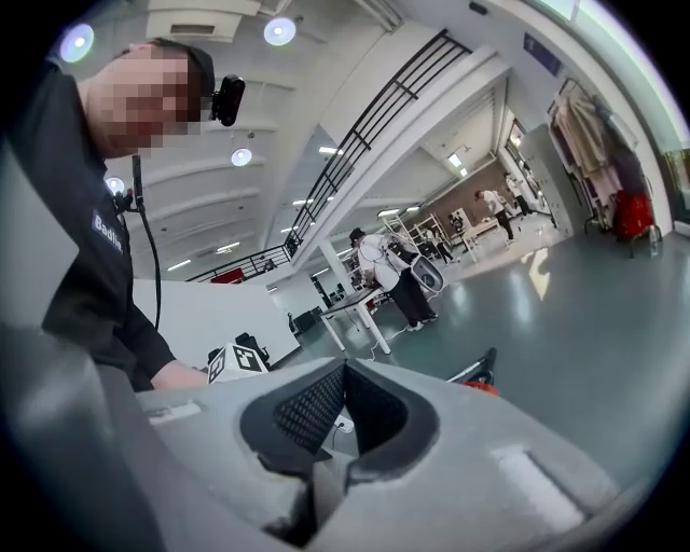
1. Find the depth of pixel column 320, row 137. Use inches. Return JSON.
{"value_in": 168.9}
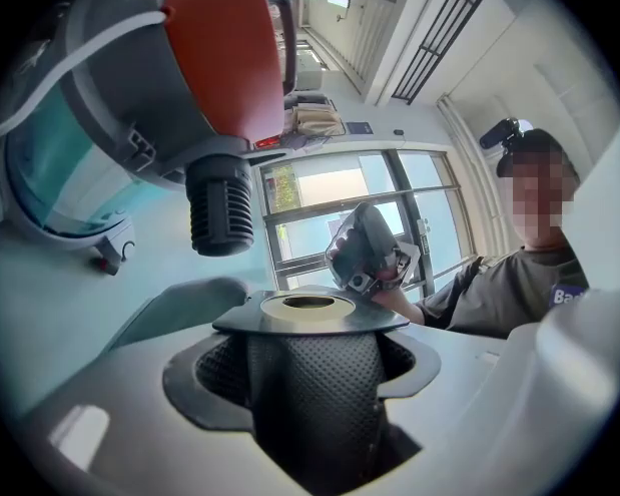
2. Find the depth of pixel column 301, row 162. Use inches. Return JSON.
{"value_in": 93.2}
